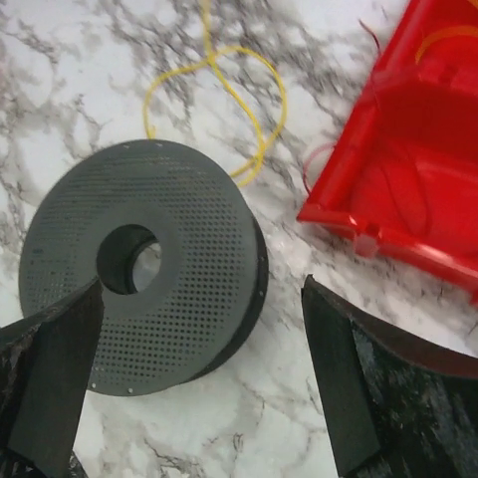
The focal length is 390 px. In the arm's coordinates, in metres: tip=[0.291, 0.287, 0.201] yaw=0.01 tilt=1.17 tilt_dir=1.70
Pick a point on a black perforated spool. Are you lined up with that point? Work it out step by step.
Black perforated spool: pixel (140, 193)
Spot straight below the gripper: (270, 324)
Gap right in the picture: about -0.088 m
Gap up in the picture: about 0.100 m
Picture right, in the arm's axes = (cos(yaw), sin(yaw)) = (cos(0.01), sin(0.01)) = (1.000, 0.010)
Picture up, in the arm's axes = (-sin(yaw), cos(yaw)) = (-0.010, 1.000)
Move = gap right * picture right + gap up * picture up = -0.088 * (1.000, 0.010) + 0.100 * (-0.010, 1.000) = (-0.089, 0.099) m
New position = tip + move = (0.291, 0.287) + (-0.089, 0.099) = (0.202, 0.386) m
Distance to move = sqrt((-0.089)^2 + 0.099^2) = 0.133 m
Lined up (within 0.02 m)? 0.133 >= 0.02, so no
